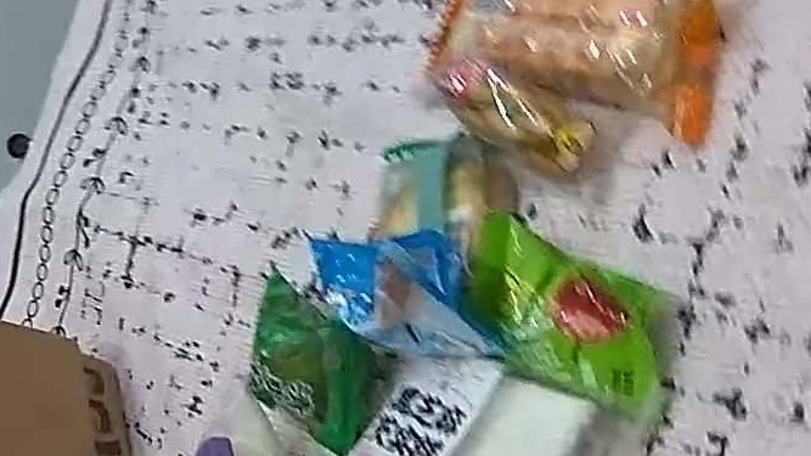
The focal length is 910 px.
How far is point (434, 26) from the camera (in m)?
0.321
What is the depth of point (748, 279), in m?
0.210
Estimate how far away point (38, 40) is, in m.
1.432
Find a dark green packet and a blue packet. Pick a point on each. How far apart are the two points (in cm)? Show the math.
Dark green packet: pixel (317, 370), depth ≈ 28.1 cm
Blue packet: pixel (399, 288), depth ≈ 22.9 cm
Difference across the image ≈ 3.5 cm
Depth difference = 28.1 - 22.9 = 5.2 cm
Distance = √(difference across the image² + depth difference²) = √(3.5² + 5.2²) = 6.3 cm
